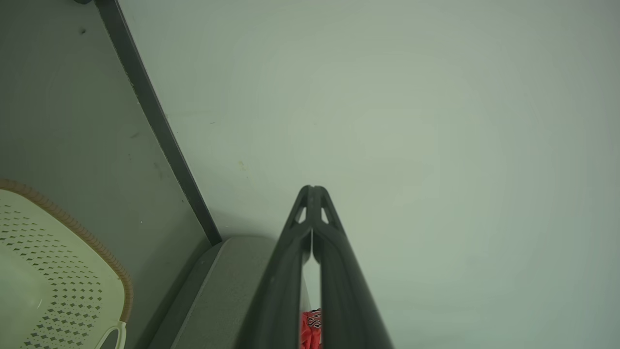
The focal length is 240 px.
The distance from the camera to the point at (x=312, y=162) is 25 in.
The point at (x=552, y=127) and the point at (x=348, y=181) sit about 19 in from each other.
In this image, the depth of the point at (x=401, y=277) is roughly 34 in.
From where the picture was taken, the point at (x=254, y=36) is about 19 in away.
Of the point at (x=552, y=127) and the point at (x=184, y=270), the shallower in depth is the point at (x=552, y=127).
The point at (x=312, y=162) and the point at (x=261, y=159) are 6 in apart.
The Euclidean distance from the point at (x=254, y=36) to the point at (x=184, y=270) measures 27 in.
